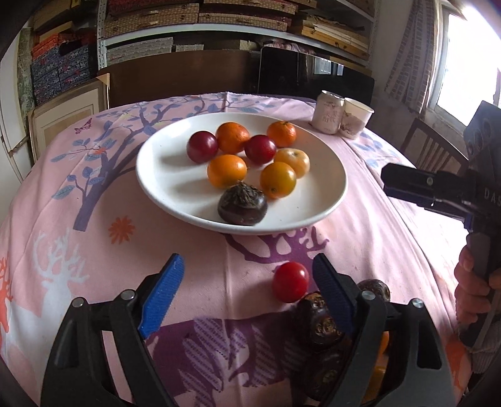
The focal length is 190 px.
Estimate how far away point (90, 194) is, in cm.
18.6
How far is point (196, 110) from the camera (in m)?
0.39
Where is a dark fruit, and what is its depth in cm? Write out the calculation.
Pixel: (202, 147)
Edges: (186, 147), (218, 147)
Size in pixels = 218 - 186 = 32 px
Physical size ≈ 3.9 cm
Depth = focal length · physical size / size in pixels = 190 · 3.9 / 32 = 23.2 cm
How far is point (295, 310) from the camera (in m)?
0.13
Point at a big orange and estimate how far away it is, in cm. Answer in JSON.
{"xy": [281, 132], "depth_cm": 26.8}
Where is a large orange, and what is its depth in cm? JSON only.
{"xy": [232, 136], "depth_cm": 23.2}
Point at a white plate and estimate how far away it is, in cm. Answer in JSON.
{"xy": [176, 182], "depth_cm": 20.7}
